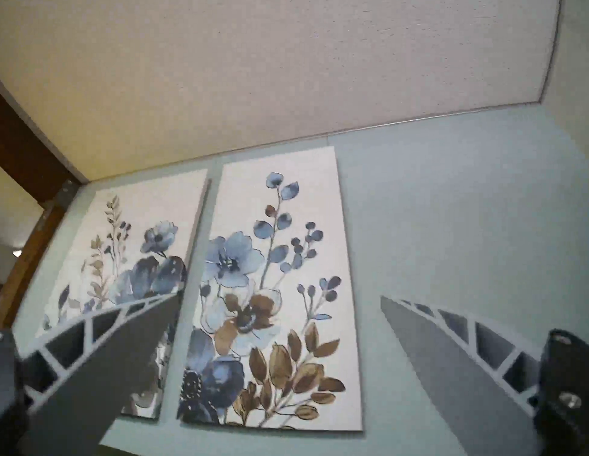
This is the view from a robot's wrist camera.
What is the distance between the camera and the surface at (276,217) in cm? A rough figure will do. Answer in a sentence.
The camera is separated from the surface at (276,217) by 131 cm.
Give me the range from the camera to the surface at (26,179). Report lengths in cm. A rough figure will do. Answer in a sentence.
The camera sees the surface at (26,179) at a depth of 164 cm.
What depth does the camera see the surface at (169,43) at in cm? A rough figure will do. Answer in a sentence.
The image puts the surface at (169,43) at a depth of 125 cm.
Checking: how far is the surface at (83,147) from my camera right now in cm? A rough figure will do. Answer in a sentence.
Relative to the camera, the surface at (83,147) sits at a depth of 172 cm.
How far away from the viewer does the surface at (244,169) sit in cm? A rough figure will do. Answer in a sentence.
The camera is separated from the surface at (244,169) by 154 cm.
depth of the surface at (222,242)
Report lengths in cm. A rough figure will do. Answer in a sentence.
Measured from the camera, the surface at (222,242) is 130 cm away.
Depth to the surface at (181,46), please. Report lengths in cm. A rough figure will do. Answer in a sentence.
The range from the camera to the surface at (181,46) is 127 cm.
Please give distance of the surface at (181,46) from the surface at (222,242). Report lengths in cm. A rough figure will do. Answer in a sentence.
The actual distance between the surface at (181,46) and the surface at (222,242) is close to 95 cm.
